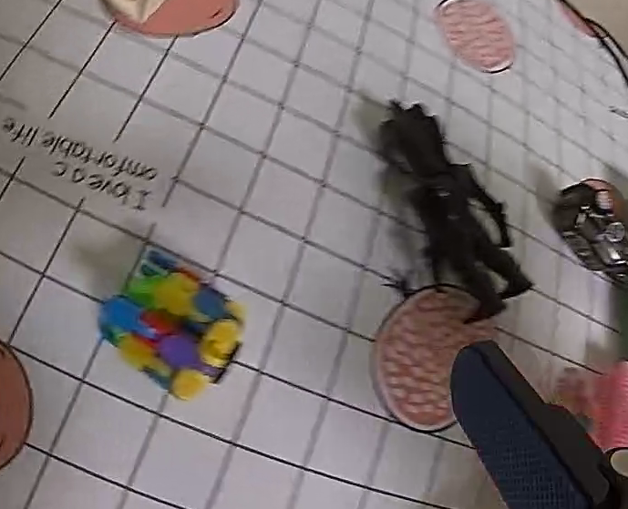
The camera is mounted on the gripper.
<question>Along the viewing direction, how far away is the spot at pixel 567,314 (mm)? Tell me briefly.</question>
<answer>Seen from the camera, the spot at pixel 567,314 lies at a depth of 287 mm.</answer>
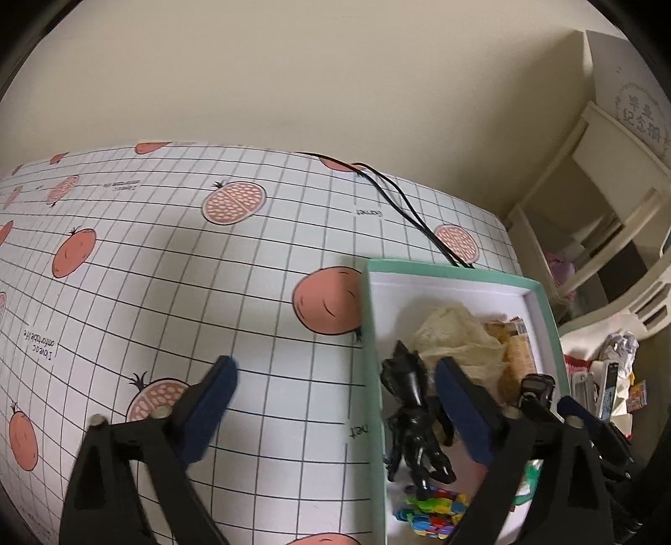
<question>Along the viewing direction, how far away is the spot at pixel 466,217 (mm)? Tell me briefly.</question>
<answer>Seen from the camera, the spot at pixel 466,217 lies at a depth of 322 mm.</answer>
